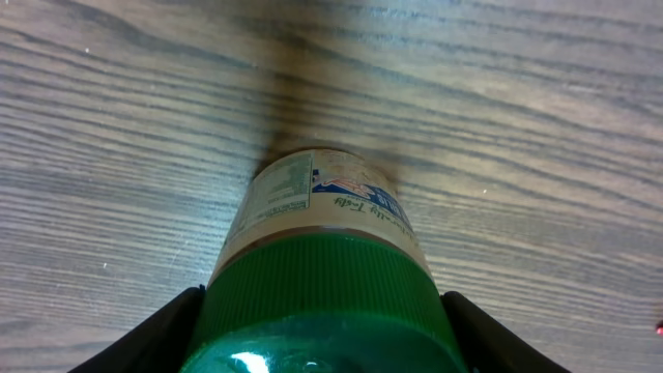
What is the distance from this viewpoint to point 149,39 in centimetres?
11.5

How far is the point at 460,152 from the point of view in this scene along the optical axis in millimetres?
136

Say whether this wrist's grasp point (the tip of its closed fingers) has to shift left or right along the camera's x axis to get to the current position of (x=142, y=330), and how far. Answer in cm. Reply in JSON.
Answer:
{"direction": "left", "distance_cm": 3.8}

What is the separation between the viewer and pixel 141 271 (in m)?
0.161

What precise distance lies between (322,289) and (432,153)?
3.48 inches

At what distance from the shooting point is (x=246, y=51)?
118mm

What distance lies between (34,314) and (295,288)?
18.5cm

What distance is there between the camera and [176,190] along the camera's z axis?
14.1cm

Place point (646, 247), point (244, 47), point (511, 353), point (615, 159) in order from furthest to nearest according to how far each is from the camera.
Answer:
point (646, 247), point (615, 159), point (244, 47), point (511, 353)

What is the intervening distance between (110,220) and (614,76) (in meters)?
0.212

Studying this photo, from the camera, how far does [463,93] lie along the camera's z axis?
0.126m

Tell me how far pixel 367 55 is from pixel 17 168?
0.481ft

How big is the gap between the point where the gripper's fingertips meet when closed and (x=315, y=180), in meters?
0.037

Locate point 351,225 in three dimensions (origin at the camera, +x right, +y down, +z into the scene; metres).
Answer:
(0.006, 0.010, 0.084)

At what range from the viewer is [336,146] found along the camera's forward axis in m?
0.134

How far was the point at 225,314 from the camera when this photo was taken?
68 millimetres

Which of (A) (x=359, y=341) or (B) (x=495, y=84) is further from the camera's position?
(B) (x=495, y=84)

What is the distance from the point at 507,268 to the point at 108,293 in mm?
198

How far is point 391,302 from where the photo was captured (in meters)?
0.067

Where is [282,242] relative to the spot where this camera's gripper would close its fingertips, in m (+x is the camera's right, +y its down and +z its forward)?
(-0.011, -0.021, -0.015)

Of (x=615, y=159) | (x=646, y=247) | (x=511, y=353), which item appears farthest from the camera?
(x=646, y=247)

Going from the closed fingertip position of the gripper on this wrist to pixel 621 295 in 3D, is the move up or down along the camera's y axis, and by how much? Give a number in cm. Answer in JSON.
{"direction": "down", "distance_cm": 2.3}

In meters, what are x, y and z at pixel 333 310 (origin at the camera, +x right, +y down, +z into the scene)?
(0.001, 0.024, 0.063)

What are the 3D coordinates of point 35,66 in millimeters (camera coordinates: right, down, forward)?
(-104, -42, 118)

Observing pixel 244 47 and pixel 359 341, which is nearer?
pixel 359 341

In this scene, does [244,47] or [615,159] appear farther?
[615,159]

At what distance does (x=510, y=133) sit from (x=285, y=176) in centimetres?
9.1
